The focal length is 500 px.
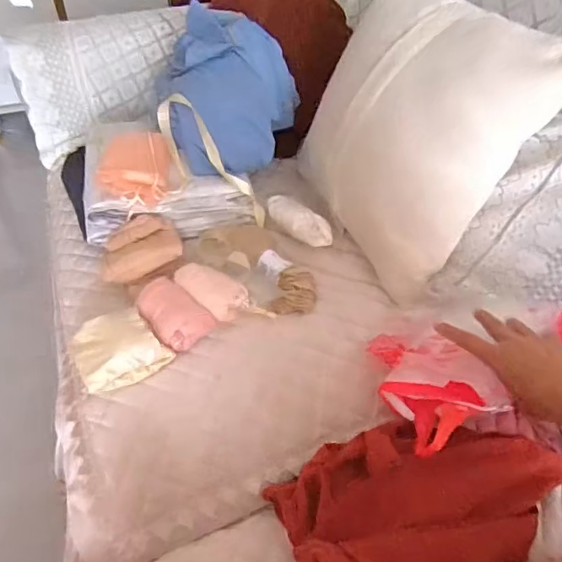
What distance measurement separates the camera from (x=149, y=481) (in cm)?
57.5

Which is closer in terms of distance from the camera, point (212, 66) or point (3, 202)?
point (212, 66)

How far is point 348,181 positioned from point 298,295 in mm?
196

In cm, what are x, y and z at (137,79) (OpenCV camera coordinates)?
(-31.6, -44.3, 110.8)

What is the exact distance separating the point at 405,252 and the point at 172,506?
0.442m

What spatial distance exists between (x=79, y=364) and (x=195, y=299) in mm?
169

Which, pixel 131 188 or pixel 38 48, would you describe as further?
pixel 38 48

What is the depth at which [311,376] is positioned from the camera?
653mm

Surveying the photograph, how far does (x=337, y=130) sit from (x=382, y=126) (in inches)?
3.81

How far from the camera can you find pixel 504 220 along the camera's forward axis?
712 millimetres

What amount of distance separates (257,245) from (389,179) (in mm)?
235

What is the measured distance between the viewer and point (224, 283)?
69.7 centimetres

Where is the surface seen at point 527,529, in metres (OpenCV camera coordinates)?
(0.271, 0.273, 0.553)

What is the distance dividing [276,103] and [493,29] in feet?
1.270

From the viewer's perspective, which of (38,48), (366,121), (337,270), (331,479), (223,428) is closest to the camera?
(331,479)

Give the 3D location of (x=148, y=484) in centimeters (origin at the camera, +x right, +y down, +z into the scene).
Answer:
(-15.1, 23.2, 57.4)

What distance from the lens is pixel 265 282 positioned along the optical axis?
2.452ft

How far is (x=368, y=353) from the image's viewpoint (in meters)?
0.664

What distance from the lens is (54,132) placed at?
109.8 centimetres

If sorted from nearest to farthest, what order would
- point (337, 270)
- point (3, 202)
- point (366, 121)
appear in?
point (366, 121)
point (337, 270)
point (3, 202)

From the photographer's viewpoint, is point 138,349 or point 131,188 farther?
point 131,188

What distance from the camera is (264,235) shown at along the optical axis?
82.4 cm

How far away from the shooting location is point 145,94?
1.119 m
